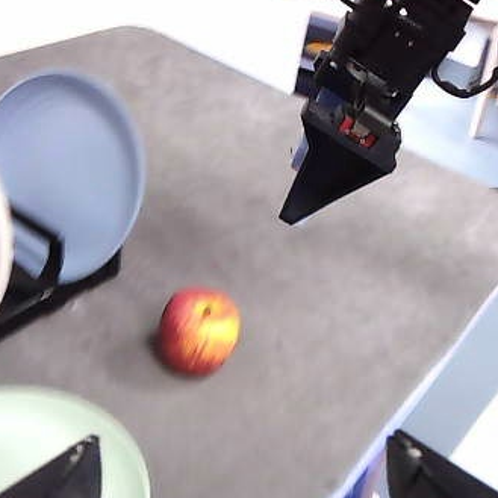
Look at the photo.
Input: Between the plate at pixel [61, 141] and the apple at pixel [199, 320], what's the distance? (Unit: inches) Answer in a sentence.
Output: Between the plate at pixel [61, 141] and the apple at pixel [199, 320], the distance is 9.1 in.
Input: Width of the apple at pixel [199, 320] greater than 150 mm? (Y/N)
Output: N
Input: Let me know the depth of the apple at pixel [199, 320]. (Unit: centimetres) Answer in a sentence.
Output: Along the camera's viewing axis, the apple at pixel [199, 320] is 59.3 cm out.
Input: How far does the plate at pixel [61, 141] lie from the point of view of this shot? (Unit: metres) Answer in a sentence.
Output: Relative to the camera, the plate at pixel [61, 141] sits at a depth of 0.664 m.
